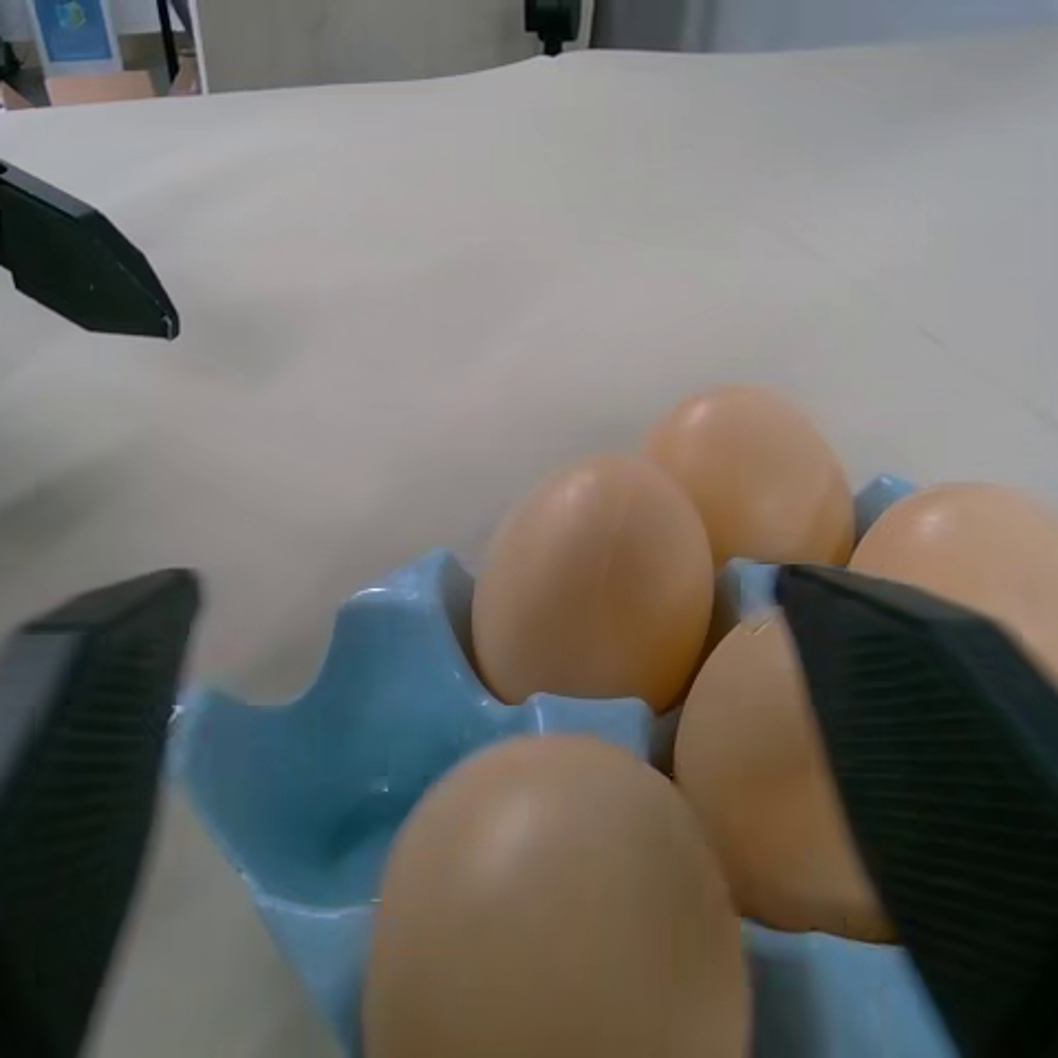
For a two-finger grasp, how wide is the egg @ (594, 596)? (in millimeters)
39 millimeters
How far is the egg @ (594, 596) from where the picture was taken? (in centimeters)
13.7 centimeters
